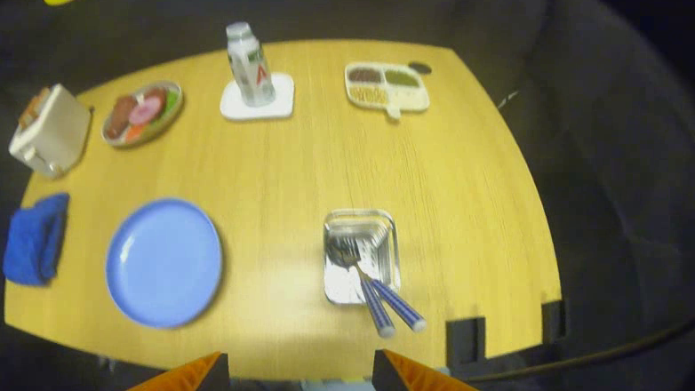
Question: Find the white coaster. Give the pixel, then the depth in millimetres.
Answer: <261, 111>, 504 millimetres

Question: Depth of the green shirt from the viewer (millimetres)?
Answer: There isn't a green shirt in this view.

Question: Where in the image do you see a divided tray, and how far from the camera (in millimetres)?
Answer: <387, 86>, 530 millimetres

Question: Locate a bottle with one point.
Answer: <249, 64>

